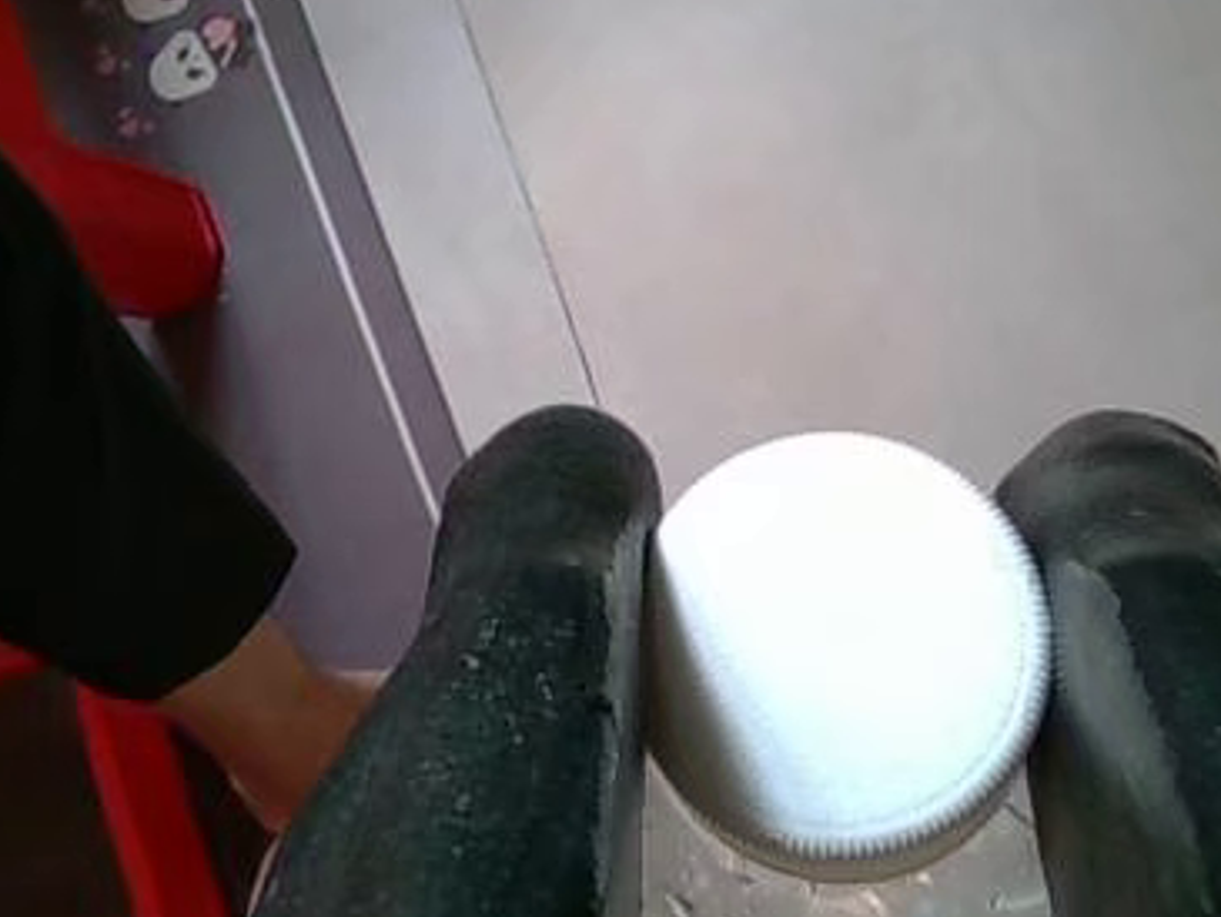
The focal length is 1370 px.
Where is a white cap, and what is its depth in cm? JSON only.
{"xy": [848, 607], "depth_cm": 8.5}
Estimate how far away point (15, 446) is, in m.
0.44
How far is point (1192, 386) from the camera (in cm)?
62.2
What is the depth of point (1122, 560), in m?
0.08
